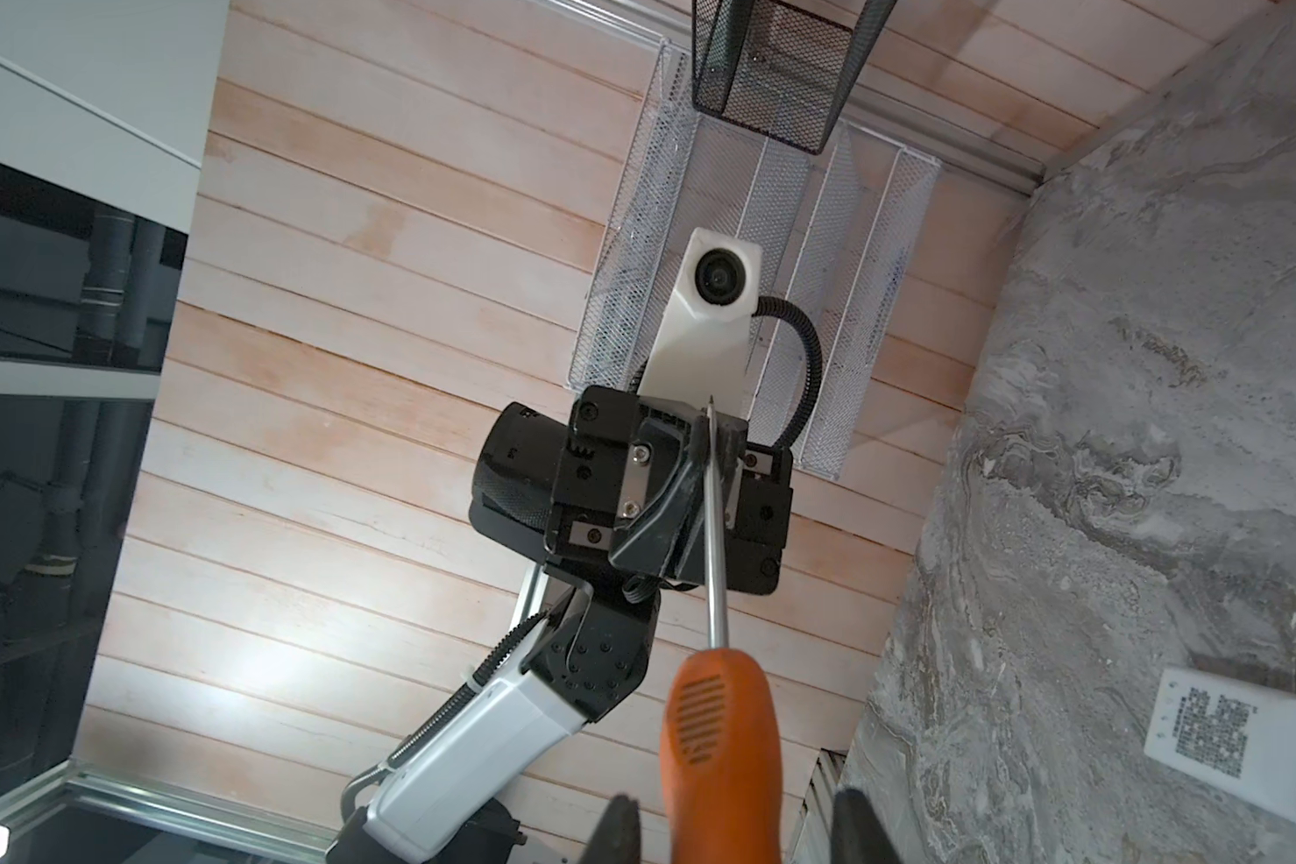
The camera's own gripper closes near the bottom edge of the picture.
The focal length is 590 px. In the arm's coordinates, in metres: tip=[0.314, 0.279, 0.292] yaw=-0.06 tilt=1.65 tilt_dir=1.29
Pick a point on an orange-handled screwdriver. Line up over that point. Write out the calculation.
Orange-handled screwdriver: at (725, 795)
Spot straight below the gripper: (720, 827)
Error right in the picture ≈ 0.008 m
Error up in the picture ≈ -0.004 m
Picture right, in the arm's axes = (cos(yaw), sin(yaw)) = (cos(-0.06), sin(-0.06)) = (0.998, -0.060)
Picture up, in the arm's axes = (-sin(yaw), cos(yaw)) = (0.060, 0.998)
Move = error right × picture right + error up × picture up = 0.008 × (0.998, -0.060) + (-0.004) × (0.060, 0.998) = (0.008, -0.004) m
Goal = tip + move = (0.314, 0.279) + (0.008, -0.004) = (0.322, 0.275) m
Distance to move = √(0.008² + (-0.004)²) = 0.009 m
Already lined up (within 0.02 m)? 0.009 < 0.02, so yes
